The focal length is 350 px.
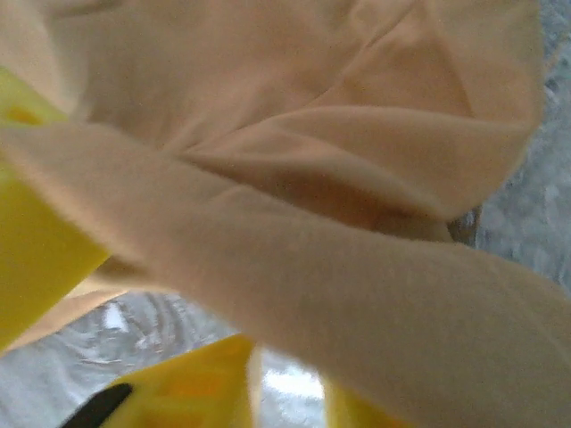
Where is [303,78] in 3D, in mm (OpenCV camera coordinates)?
(7, -55, 140)

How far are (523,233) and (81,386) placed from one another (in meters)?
0.28

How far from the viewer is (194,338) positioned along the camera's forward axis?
18.2cm

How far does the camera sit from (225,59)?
0.497 feet

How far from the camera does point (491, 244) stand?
0.11m

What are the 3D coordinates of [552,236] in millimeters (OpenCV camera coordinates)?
(82, 7, 106)

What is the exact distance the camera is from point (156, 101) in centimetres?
16.8

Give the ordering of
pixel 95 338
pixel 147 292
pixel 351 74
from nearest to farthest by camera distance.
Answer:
pixel 351 74
pixel 147 292
pixel 95 338

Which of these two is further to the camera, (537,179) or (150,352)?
(150,352)

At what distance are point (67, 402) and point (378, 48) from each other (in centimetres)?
29.9

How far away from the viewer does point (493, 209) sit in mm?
113

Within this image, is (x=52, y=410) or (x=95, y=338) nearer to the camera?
(x=95, y=338)

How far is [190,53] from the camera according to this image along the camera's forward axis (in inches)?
6.24

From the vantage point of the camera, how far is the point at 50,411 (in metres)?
0.26

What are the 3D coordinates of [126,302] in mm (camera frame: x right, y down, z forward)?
(-96, 53, 207)

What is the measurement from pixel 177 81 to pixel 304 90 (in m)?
0.07

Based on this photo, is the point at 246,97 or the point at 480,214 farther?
the point at 246,97

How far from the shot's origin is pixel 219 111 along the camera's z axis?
15.3cm

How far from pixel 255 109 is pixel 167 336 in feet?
0.43

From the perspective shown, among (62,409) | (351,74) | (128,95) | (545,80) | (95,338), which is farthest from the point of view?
(62,409)

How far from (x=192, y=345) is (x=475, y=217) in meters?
0.15

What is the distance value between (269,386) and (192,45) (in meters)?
0.16

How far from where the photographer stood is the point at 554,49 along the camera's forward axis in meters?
0.10
